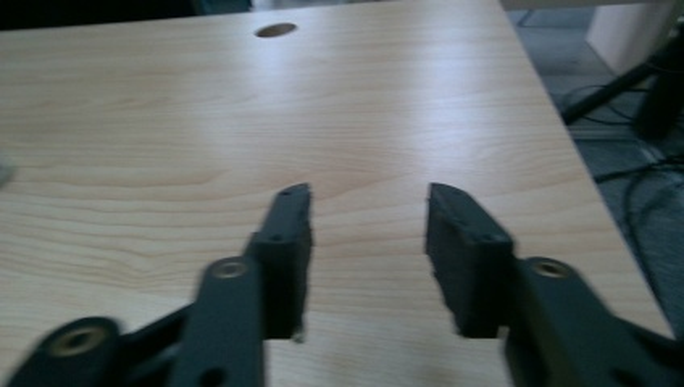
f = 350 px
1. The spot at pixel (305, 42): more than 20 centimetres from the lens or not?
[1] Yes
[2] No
[1] Yes
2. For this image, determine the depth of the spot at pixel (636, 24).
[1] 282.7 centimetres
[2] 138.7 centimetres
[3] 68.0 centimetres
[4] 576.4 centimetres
[2] 138.7 centimetres
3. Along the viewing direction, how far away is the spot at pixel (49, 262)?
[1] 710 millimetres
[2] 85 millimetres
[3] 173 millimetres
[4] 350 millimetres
[3] 173 millimetres
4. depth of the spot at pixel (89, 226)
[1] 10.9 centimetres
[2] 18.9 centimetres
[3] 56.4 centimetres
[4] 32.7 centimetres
[2] 18.9 centimetres
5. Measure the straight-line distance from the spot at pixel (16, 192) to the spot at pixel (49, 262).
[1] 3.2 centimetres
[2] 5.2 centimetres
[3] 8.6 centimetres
[3] 8.6 centimetres
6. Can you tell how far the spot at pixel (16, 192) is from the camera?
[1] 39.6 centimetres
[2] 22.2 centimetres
[2] 22.2 centimetres
